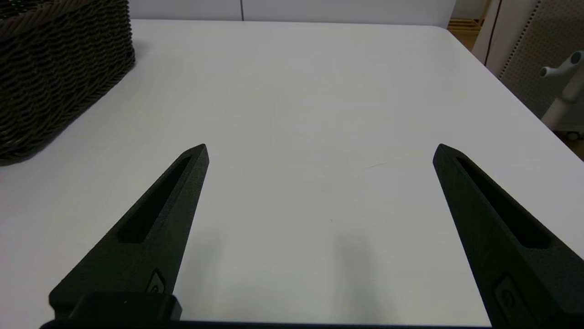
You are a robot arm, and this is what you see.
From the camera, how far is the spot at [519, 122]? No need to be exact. About 0.34 m
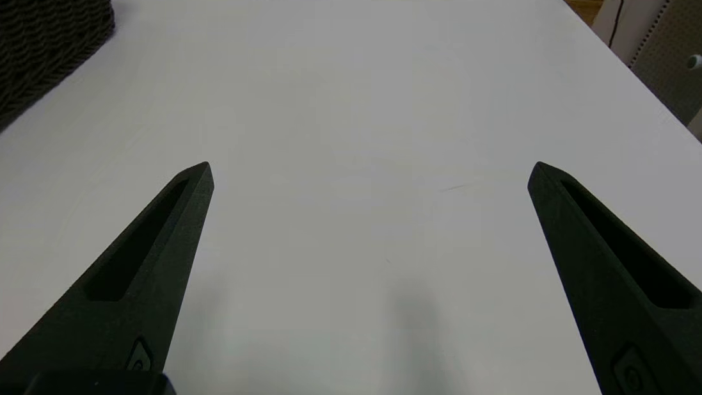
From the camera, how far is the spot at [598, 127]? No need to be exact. About 0.35 m
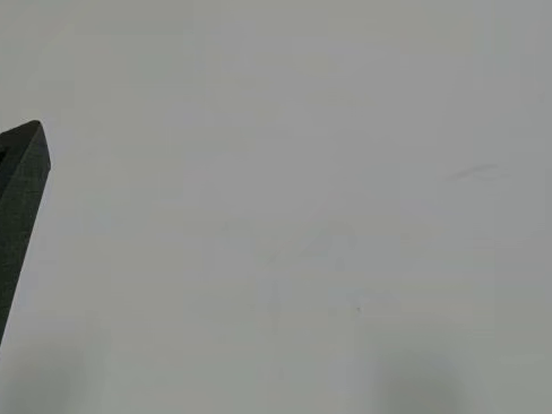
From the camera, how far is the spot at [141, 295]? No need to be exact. About 0.24 m
